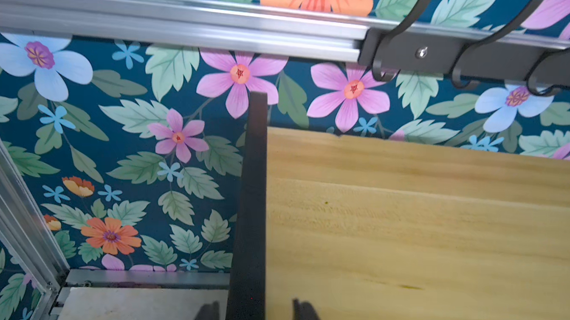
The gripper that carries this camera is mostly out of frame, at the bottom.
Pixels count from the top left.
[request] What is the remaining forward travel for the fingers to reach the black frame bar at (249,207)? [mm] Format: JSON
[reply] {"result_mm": 41}
